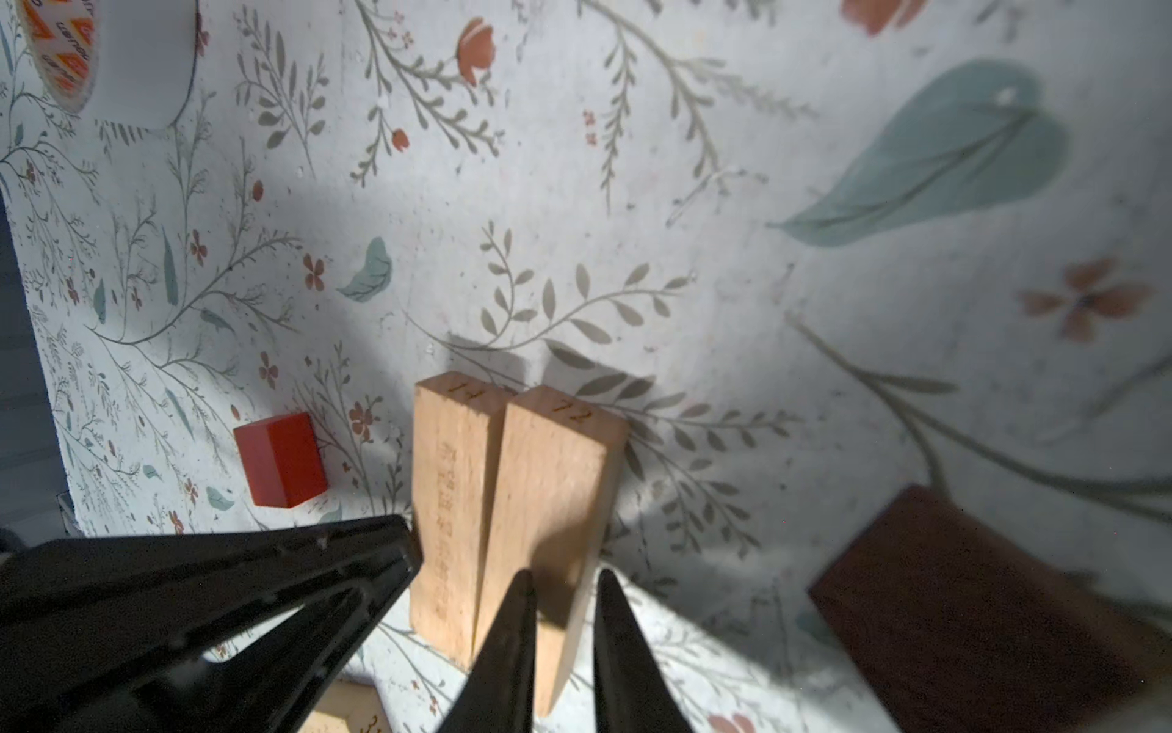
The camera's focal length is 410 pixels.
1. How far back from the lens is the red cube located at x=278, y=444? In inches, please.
5.8 in.
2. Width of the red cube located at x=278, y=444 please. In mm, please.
29 mm or so.
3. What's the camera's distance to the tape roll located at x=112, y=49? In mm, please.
It's 135 mm away.
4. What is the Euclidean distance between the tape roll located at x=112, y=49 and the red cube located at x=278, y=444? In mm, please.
That's roughly 133 mm.
